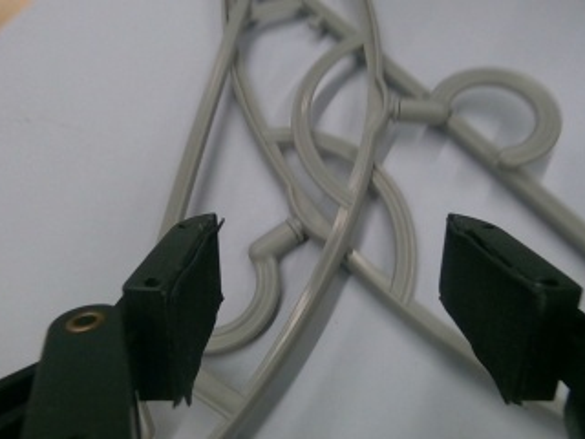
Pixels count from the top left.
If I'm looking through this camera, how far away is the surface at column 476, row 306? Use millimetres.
87 millimetres.
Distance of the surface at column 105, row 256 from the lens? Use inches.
8.4 inches.
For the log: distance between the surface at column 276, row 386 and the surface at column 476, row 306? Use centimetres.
11.3 centimetres.
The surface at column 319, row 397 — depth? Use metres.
0.171 metres.
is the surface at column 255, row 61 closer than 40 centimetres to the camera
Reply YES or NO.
YES.
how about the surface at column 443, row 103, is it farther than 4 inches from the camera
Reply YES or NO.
YES.
